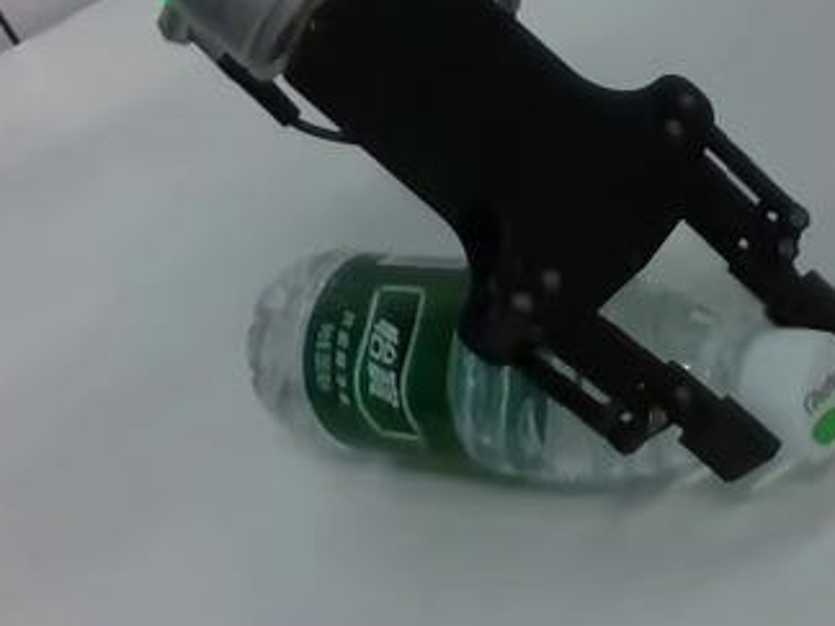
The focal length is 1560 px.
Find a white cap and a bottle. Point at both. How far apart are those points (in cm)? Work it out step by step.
White cap: at (795, 369), depth ≈ 37.7 cm
Bottle: at (359, 361), depth ≈ 41.4 cm
Offset in the image plane ≈ 11.1 cm
Depth offset = 41.4 - 37.7 = 3.7 cm
Total distance = √(offset in the image plane² + depth offset²) = √(11.1² + 3.7²) = 11.7 cm
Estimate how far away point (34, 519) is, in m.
0.514
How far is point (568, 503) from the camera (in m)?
0.429
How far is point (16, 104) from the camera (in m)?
0.820
